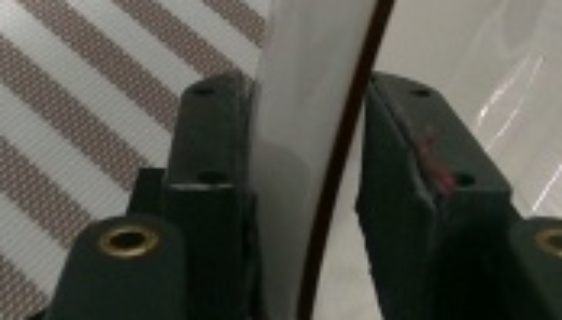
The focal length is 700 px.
Prompt: From the camera, how far is the spot at [311, 269]?
[A] 15.7 centimetres
[B] 7.6 centimetres
Response: [B] 7.6 centimetres

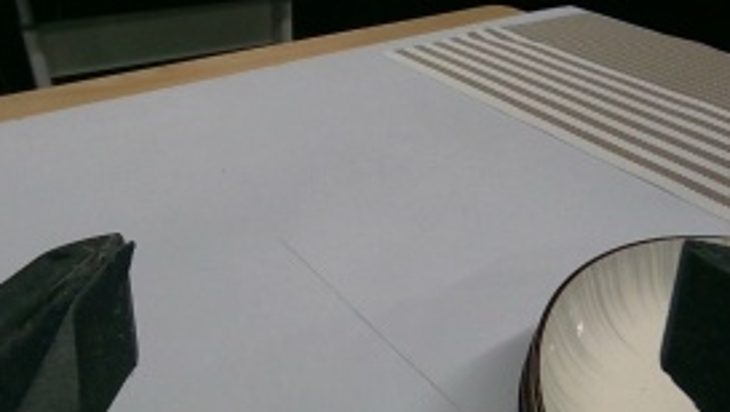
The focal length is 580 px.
Prompt: From the camera, how far is the spot at [68, 330]?
[A] 32.9 centimetres
[B] 11.6 centimetres
[C] 19.6 centimetres
[D] 6.9 centimetres
Response: [D] 6.9 centimetres

